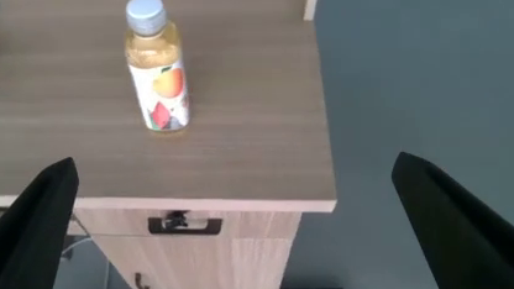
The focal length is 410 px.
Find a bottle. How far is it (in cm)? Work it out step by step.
Pixel: (155, 57)
Edges: (129, 67), (181, 59)
Apparent span = sqrt((181 - 129)**2 + (67 - 59)**2) = 53 px
Real span ~ 6.0 cm
Depth = focal length * real span / apparent span = 410 * 6.0 / 53 = 46.4 cm
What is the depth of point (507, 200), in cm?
130.9
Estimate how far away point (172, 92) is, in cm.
48.6
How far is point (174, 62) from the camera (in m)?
0.455
